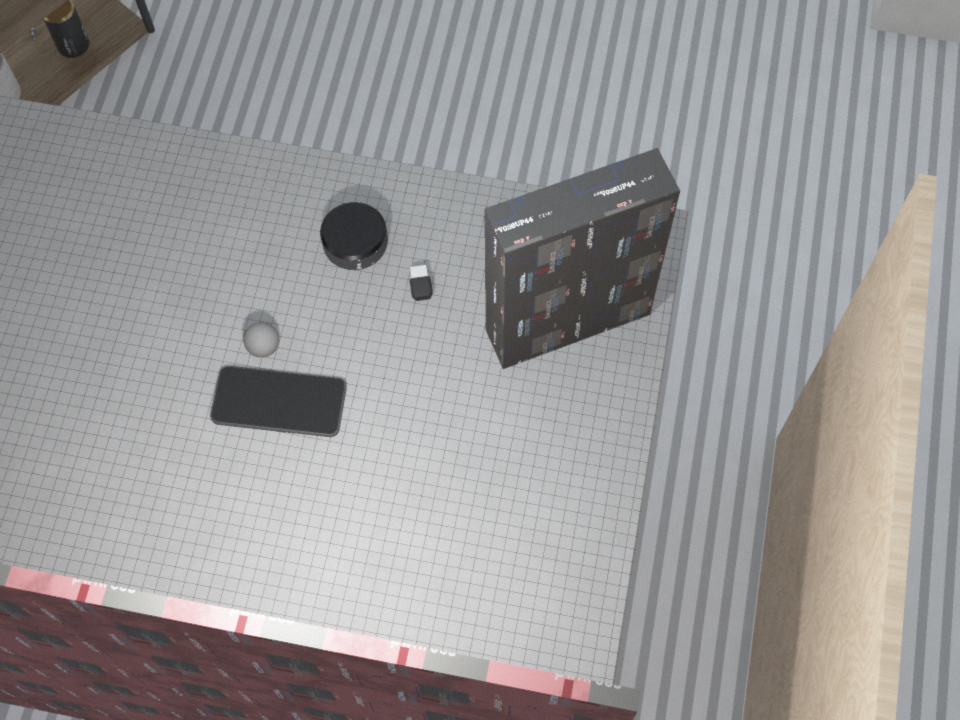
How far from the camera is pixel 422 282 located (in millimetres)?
1749

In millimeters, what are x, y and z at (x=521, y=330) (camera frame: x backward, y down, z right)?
(-1630, -35, 49)

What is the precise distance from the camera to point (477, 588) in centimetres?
160.6

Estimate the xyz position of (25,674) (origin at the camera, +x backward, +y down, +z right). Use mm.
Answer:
(-1896, 433, -625)

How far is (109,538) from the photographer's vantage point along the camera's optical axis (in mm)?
1633

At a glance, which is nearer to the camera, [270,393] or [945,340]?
[270,393]

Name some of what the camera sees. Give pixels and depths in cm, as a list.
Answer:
- plug (420, 283): 174.8 cm
- box (576, 256): 150.8 cm

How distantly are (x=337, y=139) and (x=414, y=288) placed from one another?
1.071 metres

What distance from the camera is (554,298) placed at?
1585mm

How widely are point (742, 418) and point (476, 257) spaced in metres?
0.892

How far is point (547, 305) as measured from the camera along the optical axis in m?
1.595

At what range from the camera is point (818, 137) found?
8.962ft

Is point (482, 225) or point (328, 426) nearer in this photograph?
point (328, 426)

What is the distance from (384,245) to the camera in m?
1.765

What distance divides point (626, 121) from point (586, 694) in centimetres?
168.9

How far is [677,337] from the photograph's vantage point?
2.559 meters

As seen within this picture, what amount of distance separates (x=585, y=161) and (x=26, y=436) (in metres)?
1.368

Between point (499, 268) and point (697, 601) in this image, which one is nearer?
point (499, 268)
